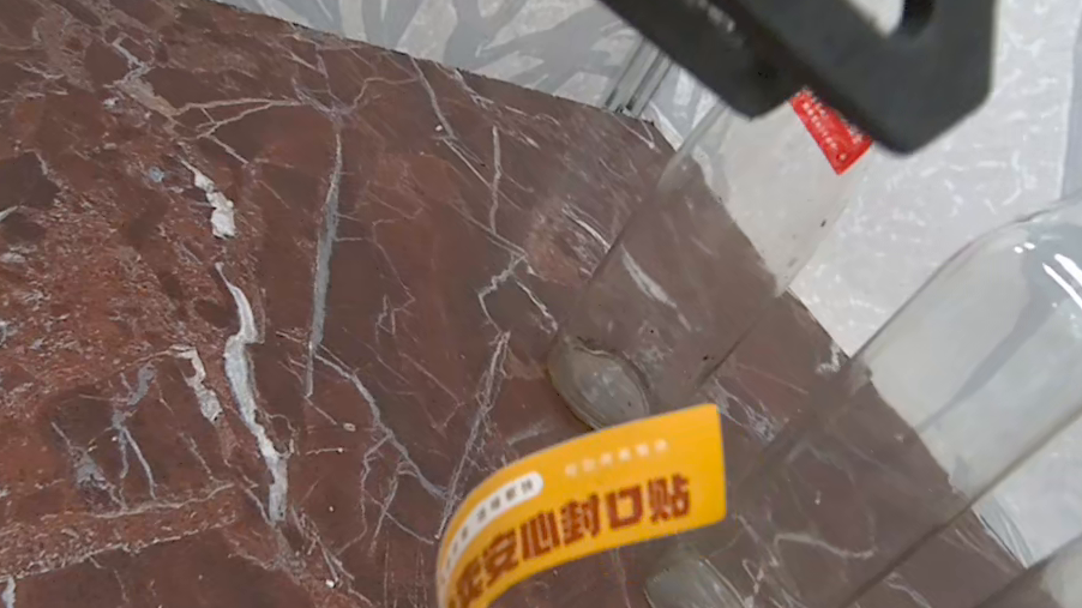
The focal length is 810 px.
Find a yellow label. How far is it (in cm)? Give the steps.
Location: (618, 487)
Endpoints: (437, 571), (722, 444)
Apparent size = √((722 - 437)² + (571 - 444)²) = 312 px
Physical size ≈ 4.9 cm
Depth = focal length × physical size / apparent size = 810 × 4.9 / 312 = 12.7 cm
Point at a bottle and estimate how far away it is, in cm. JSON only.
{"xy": [1026, 327], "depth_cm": 24.0}
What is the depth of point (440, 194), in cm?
50.8
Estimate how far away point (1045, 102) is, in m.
0.545
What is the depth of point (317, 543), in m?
0.291
